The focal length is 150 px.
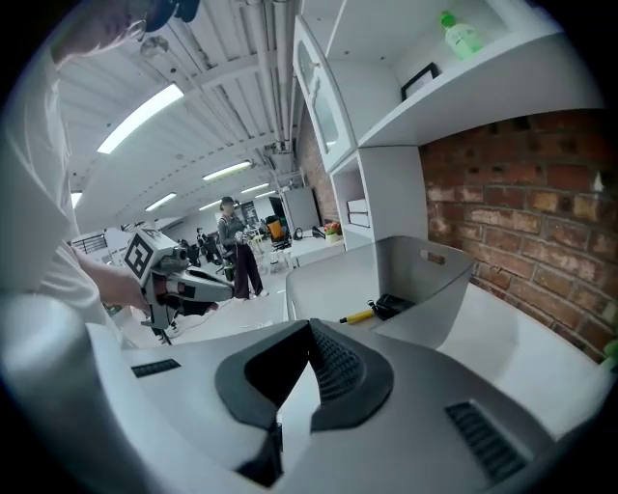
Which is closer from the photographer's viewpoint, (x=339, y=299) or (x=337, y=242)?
(x=339, y=299)

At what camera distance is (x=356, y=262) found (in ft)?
1.35

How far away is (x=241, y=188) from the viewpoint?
12.483ft

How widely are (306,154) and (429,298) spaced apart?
9.084 feet

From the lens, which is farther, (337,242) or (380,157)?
(337,242)

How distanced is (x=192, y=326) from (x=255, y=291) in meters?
1.13

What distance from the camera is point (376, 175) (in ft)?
1.18

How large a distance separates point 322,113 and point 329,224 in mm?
987

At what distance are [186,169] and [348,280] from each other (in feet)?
13.06

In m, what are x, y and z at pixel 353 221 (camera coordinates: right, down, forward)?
(0.192, -0.119, 0.615)

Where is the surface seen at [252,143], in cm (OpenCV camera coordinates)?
(-121.6, -224.6, 259.4)

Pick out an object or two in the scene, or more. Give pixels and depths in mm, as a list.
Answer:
- pen (360, 315): 441 mm
- box (431, 280): 317 mm

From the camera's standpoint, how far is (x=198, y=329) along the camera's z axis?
1614 mm

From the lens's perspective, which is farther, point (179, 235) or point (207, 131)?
point (179, 235)

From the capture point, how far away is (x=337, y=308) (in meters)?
0.43

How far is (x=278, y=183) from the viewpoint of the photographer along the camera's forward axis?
301.0 centimetres

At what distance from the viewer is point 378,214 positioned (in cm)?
38.8

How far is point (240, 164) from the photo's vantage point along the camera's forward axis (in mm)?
2930
